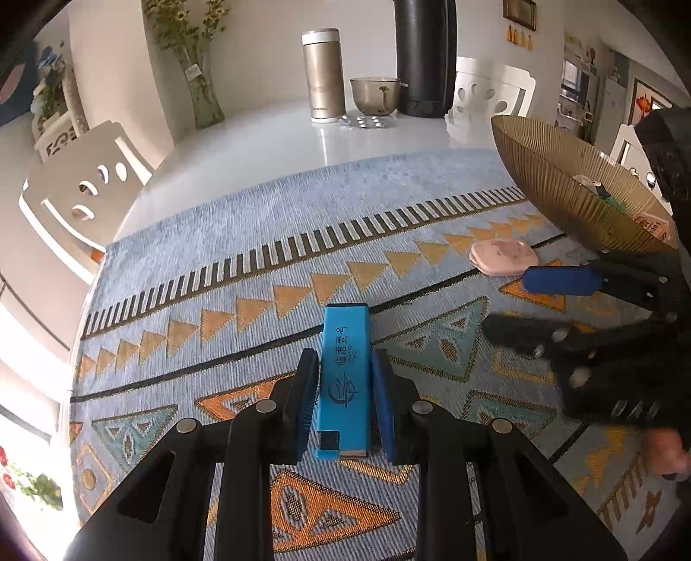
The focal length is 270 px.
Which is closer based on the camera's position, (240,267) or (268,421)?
(268,421)

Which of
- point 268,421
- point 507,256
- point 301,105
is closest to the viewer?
point 268,421

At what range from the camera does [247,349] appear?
0.14 meters

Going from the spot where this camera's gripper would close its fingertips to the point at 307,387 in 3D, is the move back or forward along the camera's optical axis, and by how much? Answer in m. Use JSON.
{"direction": "back", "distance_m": 0.036}

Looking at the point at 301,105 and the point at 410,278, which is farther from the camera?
the point at 301,105

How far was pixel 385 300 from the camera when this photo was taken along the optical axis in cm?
15.7

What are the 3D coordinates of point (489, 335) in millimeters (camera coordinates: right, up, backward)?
(77, -25, -124)

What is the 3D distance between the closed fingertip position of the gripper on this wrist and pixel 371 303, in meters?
0.04

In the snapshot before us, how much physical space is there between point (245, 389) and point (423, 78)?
0.56 metres

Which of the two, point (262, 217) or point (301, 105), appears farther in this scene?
point (301, 105)

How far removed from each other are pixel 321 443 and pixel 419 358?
66 millimetres

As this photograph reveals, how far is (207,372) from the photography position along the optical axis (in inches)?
5.19

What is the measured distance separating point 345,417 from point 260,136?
1.549 feet

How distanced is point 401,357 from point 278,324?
0.236ft

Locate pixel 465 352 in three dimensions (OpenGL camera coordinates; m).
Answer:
(0.067, -0.035, -0.130)

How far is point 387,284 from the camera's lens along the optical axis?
165mm

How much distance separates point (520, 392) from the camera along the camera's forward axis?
4.34 inches

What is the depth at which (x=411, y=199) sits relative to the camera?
226 millimetres

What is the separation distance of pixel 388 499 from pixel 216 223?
25.0cm

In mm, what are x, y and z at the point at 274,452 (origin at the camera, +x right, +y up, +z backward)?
(-20, -48, -65)

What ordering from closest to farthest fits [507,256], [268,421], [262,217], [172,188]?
1. [268,421]
2. [507,256]
3. [262,217]
4. [172,188]

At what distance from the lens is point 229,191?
0.27 meters

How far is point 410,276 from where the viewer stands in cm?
16.8

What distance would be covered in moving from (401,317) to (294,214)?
0.13 meters

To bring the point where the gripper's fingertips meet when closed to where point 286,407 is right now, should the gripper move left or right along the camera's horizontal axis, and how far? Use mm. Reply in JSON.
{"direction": "left", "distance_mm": 18}

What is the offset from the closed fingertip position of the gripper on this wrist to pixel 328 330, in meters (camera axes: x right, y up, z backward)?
(-0.007, 0.013, -0.002)

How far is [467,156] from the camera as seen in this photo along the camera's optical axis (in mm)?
299
